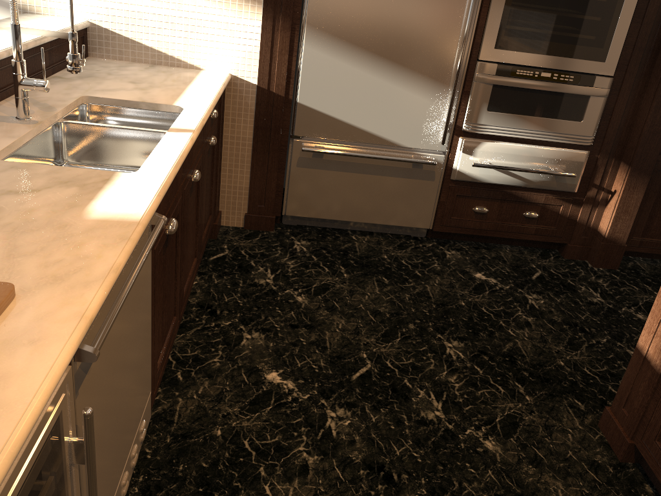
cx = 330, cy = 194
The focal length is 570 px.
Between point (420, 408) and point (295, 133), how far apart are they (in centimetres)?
161

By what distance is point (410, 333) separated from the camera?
2.64 metres

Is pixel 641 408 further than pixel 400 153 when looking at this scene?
No

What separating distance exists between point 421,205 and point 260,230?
0.97 m

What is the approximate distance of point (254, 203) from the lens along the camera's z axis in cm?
333

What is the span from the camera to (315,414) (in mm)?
2109

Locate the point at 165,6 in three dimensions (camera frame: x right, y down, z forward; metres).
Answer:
(-0.84, -0.95, 2.89)

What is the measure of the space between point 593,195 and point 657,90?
68cm

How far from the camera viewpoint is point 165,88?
2.59 metres

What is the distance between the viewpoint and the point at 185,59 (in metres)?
3.00

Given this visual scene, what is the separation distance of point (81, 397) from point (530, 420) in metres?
1.74

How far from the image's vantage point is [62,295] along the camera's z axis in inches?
43.0

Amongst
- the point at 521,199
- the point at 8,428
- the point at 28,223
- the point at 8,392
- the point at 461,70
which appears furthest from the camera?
the point at 521,199

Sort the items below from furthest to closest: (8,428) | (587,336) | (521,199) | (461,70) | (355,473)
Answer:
(521,199) → (461,70) → (587,336) → (355,473) → (8,428)

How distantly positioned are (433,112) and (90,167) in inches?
71.7

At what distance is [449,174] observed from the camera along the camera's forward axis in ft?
10.9

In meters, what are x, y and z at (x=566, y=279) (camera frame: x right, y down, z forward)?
(1.37, 0.50, 3.30)

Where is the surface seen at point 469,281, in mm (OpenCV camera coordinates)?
(769, 481, 3149)

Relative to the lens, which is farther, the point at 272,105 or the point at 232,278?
the point at 272,105

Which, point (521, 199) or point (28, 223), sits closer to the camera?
point (28, 223)

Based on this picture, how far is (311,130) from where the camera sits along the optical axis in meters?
3.18

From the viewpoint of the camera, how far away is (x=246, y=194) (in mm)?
3318

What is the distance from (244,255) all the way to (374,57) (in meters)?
1.27
